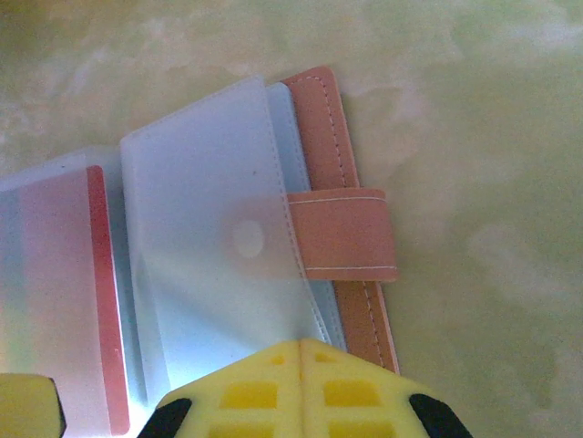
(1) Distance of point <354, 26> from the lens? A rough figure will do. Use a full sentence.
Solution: The distance between the lens and point <354, 26> is 103 millimetres.
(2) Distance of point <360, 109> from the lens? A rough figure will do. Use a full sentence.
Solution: The distance between the lens and point <360, 109> is 100 millimetres.
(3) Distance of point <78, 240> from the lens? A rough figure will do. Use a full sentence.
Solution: The distance between the lens and point <78, 240> is 115 millimetres.
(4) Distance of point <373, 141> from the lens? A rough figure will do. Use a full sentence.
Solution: The distance between the lens and point <373, 141> is 98 millimetres.
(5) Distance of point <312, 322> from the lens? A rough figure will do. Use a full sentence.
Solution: The distance between the lens and point <312, 322> is 89 millimetres.
